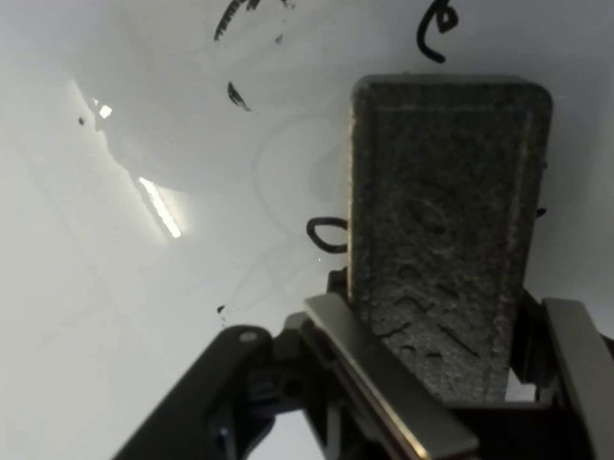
[request] For my depth test, please say which of the spot at pixel <392, 263> and the spot at pixel <382, 413> is the farther object.
[A] the spot at pixel <392, 263>
[B] the spot at pixel <382, 413>
[reply] [A] the spot at pixel <392, 263>
[request] For my depth test, please say which of the spot at pixel <0, 279> and the spot at pixel <428, 198> is the farther object.
[A] the spot at pixel <0, 279>
[B] the spot at pixel <428, 198>
[reply] [A] the spot at pixel <0, 279>
[request] For my depth test, please say which of the spot at pixel <155, 217> and the spot at pixel <499, 32> is the farther object.
[A] the spot at pixel <155, 217>
[B] the spot at pixel <499, 32>
[reply] [A] the spot at pixel <155, 217>
[request] Report the point-to-point distance between the spot at pixel <499, 32> and the spot at pixel <213, 38>.
[A] 5 centimeters
[B] 10 centimeters
[reply] [B] 10 centimeters
[request] Depth to the spot at pixel <213, 38>, please.
[A] 4 centimeters
[B] 6 centimeters
[C] 10 centimeters
[D] 17 centimeters
[reply] [D] 17 centimeters
